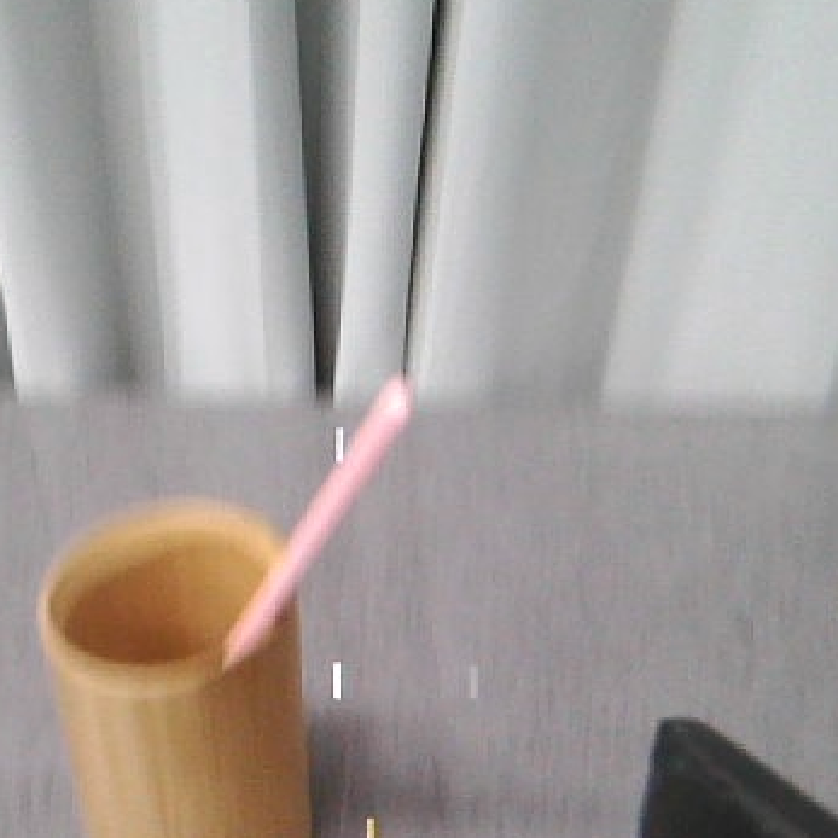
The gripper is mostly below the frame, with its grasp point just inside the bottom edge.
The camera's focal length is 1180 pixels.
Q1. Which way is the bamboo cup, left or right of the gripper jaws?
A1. Left

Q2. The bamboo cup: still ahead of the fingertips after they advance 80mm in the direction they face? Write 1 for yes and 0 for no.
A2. 1

